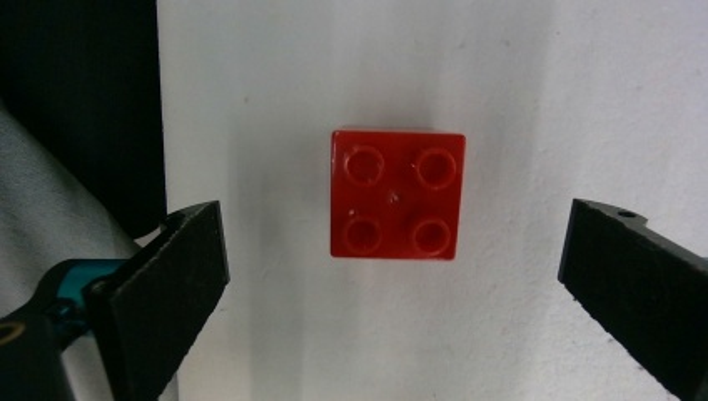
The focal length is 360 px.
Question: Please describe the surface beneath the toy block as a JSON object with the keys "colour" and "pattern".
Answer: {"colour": "white", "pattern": "plain"}

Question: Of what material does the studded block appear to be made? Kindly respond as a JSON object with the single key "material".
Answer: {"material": "plastic"}

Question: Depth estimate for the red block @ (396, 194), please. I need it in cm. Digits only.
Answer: 8.9

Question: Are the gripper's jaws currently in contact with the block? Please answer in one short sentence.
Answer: No, the jaws are not touching the block.

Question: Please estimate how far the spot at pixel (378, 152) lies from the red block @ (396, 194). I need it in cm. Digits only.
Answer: 1.1

